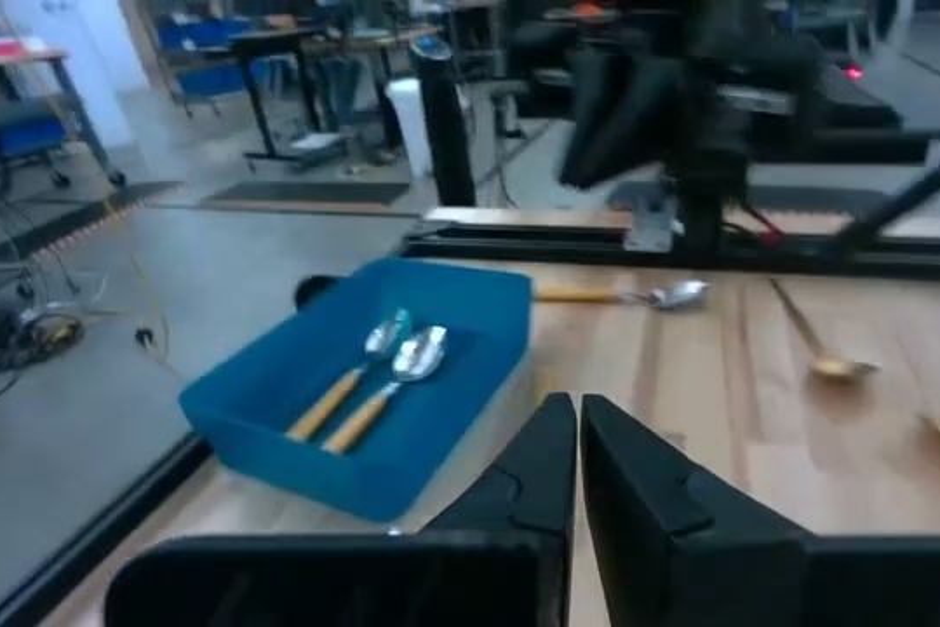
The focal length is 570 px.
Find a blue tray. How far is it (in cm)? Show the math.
Position in the image: (248, 399)
Edges: (257, 476), (531, 287)
Span in pixels = √((531 - 257)² + (476 - 287)²) = 333 px
Real span ≈ 27.1 cm
Depth = focal length · real span / span in pixels = 570 · 27.1 / 333 = 46.4 cm
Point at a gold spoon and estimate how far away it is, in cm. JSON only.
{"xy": [836, 368], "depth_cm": 45.6}
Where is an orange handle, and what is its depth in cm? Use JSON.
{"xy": [308, 424], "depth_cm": 45.5}
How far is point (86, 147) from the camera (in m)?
4.293
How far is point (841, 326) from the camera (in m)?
0.531
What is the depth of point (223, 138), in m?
5.075
